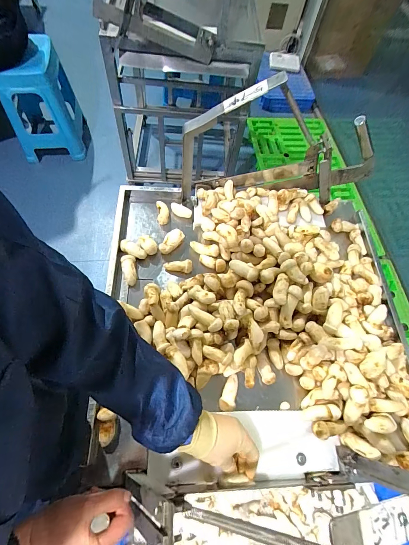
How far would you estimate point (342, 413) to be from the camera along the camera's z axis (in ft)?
1.524

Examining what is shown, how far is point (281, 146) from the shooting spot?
1.681 m

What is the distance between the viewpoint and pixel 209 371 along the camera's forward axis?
0.482 metres

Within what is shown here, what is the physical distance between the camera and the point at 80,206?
5.190 ft

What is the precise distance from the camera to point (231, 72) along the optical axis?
1.028 m

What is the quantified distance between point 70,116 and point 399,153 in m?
2.049

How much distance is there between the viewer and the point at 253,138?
1.676 meters

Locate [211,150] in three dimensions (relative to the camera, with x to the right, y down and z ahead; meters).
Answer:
(0.045, -0.743, 1.709)

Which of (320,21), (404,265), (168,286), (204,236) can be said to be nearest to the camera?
(168,286)

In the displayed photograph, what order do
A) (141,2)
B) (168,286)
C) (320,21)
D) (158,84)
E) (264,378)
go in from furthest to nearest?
(320,21), (158,84), (141,2), (168,286), (264,378)

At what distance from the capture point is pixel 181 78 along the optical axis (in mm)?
1079

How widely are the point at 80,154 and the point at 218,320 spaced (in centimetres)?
166.8

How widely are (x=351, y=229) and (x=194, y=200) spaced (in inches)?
15.09

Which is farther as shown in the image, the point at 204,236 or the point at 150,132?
the point at 150,132

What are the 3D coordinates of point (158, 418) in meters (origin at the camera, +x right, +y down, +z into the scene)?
(-0.057, 0.181, 0.349)

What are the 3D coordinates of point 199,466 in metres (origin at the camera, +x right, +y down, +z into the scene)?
(-0.008, 0.305, 0.442)

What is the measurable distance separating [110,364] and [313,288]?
39.9cm

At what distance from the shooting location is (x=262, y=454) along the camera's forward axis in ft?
1.493

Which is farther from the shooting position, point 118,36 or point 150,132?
point 150,132

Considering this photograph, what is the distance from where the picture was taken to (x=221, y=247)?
24.46 inches

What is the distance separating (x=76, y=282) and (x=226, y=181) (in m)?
0.473

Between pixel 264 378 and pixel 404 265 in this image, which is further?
pixel 404 265

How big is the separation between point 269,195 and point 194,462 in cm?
56.8
